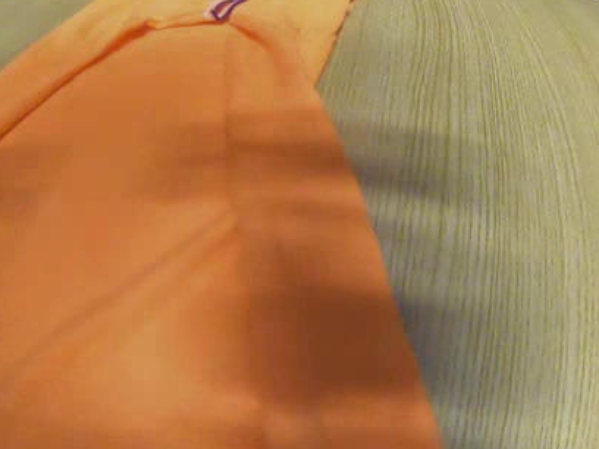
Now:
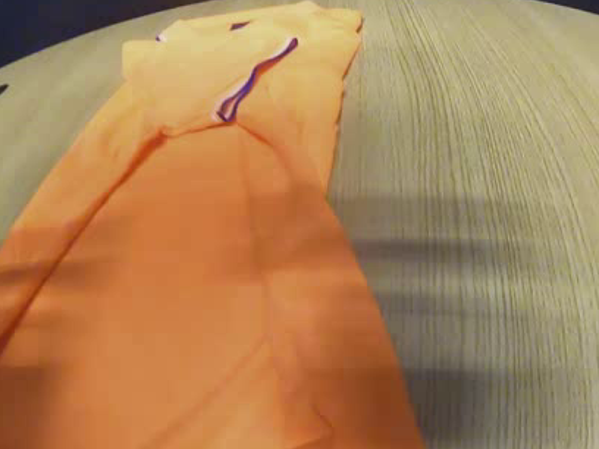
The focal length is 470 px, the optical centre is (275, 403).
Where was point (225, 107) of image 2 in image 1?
[220, 8]
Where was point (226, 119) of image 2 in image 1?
[219, 18]
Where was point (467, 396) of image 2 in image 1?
[435, 312]
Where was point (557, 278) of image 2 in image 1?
[545, 212]
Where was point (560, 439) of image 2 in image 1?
[530, 372]
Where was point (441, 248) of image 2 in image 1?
[425, 162]
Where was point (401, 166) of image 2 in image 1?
[395, 82]
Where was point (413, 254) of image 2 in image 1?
[394, 162]
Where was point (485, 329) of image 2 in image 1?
[462, 246]
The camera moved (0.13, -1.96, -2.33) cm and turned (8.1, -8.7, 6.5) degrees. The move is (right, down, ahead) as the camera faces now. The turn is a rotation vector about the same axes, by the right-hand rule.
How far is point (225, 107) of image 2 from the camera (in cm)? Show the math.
In image 1: (220, 8)
Lens distortion: too large to triangulate
Depth: about 24.8 cm
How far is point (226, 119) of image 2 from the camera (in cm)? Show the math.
In image 1: (219, 18)
Lens distortion: too large to triangulate
Depth: about 24.4 cm
